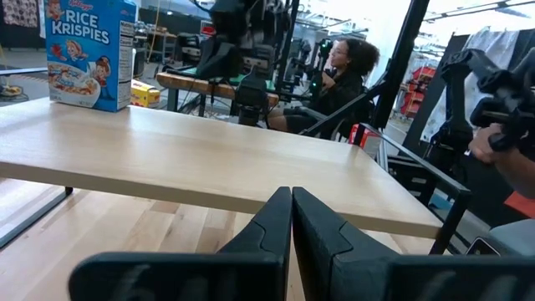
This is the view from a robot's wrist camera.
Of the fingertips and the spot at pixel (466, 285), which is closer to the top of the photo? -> the fingertips
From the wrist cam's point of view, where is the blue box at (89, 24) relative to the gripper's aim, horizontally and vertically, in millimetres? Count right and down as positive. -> (-198, -86)
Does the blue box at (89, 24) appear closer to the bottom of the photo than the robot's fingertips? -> no
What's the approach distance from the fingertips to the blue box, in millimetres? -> 211
